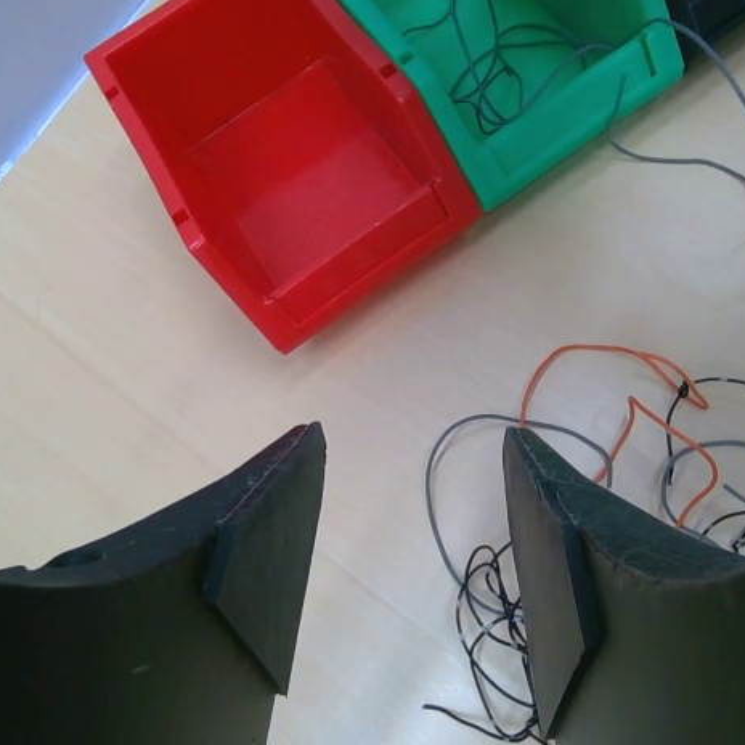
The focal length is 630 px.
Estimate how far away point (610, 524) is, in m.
0.087
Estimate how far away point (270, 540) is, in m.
0.103
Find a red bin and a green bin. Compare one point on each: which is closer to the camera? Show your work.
Red bin: pixel (309, 179), depth ~ 36.0 cm
Green bin: pixel (569, 114), depth ~ 29.8 cm
Compare the depths: 29.8 < 36.0
Closer to the camera: green bin
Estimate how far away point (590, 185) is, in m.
0.327
